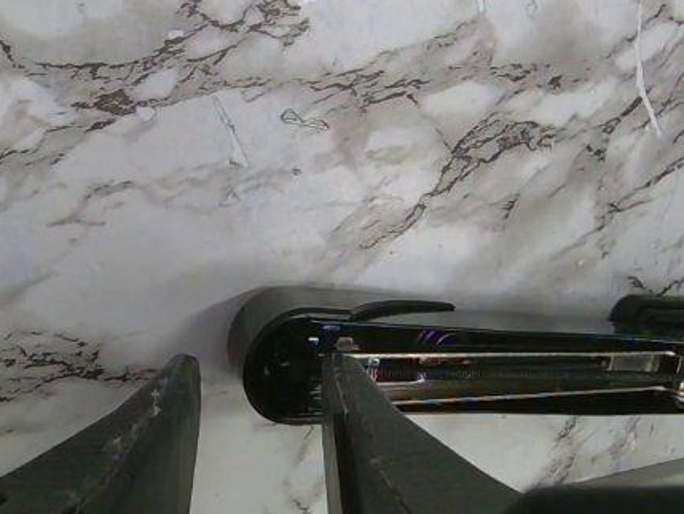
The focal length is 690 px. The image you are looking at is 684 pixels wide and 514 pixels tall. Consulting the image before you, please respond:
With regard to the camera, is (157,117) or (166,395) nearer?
(166,395)

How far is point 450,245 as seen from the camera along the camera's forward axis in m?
0.19

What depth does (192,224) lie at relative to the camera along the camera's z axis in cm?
15.8

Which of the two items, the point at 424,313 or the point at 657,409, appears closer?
the point at 424,313

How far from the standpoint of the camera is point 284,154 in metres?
0.16

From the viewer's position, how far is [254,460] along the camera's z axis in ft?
0.59

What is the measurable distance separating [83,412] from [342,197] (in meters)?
0.08

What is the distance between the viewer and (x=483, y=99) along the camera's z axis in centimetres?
18.7

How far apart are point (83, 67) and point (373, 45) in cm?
6.8

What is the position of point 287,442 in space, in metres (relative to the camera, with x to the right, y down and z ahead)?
(-0.015, 0.050, 0.185)

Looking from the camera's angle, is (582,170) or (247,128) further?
(582,170)

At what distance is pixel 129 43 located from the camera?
5.60 inches

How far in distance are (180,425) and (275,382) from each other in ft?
0.15

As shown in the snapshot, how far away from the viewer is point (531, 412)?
0.619 feet

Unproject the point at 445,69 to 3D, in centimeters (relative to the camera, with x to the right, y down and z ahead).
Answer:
(2.6, -4.8, 17.9)

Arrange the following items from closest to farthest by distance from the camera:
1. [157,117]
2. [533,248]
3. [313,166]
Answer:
[157,117], [313,166], [533,248]

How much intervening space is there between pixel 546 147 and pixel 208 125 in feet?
0.33

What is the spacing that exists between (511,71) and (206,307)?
10.2 centimetres

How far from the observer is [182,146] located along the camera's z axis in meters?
0.15

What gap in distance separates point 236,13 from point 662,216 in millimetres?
155

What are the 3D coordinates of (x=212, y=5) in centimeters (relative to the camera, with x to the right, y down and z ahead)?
(-2.8, -5.4, 14.8)

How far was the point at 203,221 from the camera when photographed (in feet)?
0.52

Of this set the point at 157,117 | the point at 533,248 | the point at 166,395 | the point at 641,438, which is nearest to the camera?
the point at 166,395
